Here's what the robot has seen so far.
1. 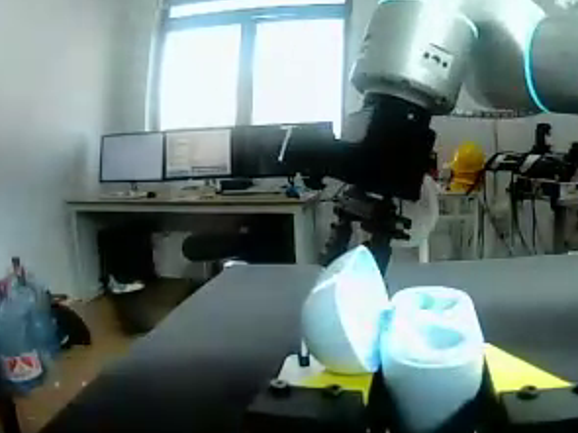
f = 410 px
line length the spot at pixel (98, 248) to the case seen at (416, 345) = 294 cm
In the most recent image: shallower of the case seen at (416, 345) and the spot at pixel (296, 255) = the case seen at (416, 345)
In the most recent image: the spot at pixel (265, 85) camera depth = 291 cm
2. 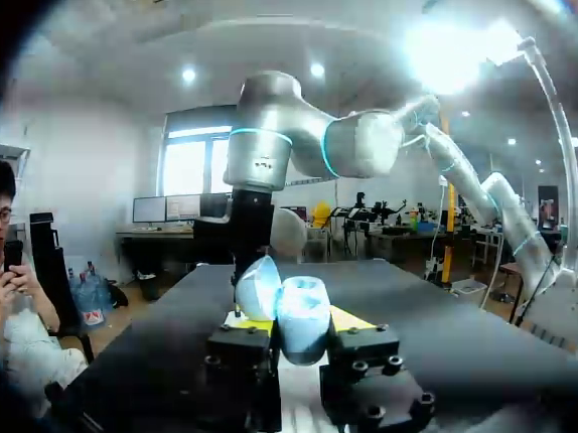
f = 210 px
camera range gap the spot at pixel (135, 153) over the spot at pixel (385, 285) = 192 cm
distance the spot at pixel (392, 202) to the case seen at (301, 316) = 303 cm
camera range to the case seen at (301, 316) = 9 cm
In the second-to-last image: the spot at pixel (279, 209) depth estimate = 211 cm
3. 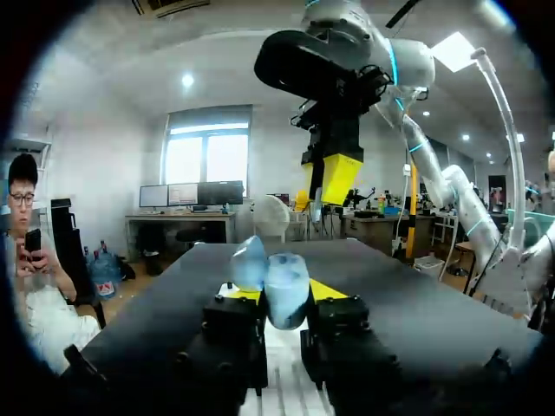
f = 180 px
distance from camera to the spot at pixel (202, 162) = 269 cm
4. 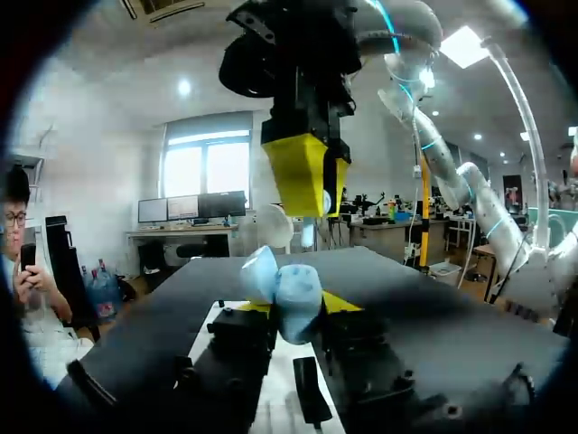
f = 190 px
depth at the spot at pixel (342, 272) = 49 cm
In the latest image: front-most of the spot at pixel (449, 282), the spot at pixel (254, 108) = the spot at pixel (449, 282)
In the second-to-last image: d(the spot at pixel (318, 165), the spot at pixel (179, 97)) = 310 cm
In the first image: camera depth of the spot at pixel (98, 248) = 267 cm
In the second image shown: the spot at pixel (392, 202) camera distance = 275 cm
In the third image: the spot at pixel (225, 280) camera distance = 38 cm
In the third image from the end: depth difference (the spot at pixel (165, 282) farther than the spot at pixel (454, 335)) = 193 cm
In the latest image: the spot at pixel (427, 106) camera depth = 217 cm
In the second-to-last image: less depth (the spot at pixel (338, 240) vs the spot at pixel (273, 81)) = the spot at pixel (273, 81)
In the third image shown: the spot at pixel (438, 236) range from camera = 248 cm
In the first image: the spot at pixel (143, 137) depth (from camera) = 266 cm
